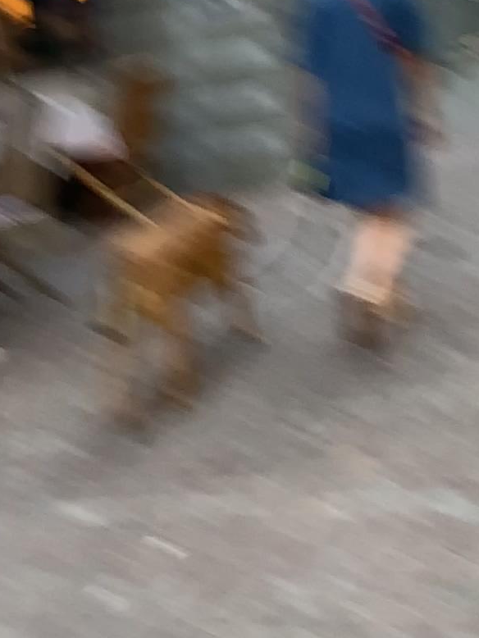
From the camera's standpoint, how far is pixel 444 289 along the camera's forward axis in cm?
458

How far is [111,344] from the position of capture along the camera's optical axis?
4.17m

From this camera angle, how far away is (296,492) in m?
3.50

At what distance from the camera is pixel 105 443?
12.9ft

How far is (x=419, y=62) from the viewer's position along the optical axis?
15.3 feet

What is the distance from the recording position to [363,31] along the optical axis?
4517 mm

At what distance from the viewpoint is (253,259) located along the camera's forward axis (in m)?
4.97

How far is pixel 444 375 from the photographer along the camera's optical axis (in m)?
4.04

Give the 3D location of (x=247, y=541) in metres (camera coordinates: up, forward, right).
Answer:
(-0.55, 3.26, 0.02)

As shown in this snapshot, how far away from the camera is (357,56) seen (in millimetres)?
4473
